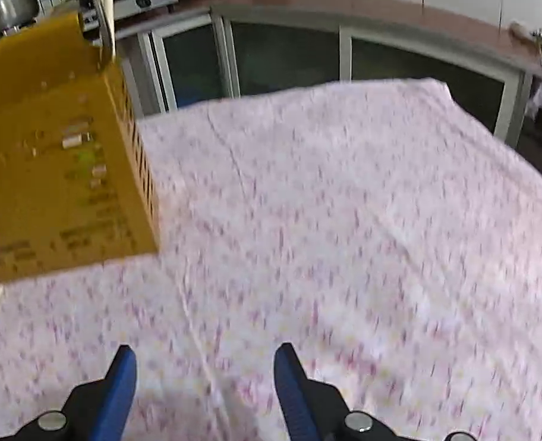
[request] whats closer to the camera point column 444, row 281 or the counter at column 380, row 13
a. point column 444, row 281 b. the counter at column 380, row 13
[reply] a
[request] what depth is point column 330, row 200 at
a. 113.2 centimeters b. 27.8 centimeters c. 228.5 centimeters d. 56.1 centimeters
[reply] b
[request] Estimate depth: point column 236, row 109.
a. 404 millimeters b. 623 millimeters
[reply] a
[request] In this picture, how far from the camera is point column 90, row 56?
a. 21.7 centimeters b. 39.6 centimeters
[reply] a
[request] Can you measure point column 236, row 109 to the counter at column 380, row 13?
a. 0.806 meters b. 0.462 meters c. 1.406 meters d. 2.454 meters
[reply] a
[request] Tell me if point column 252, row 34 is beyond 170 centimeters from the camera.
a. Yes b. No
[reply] b
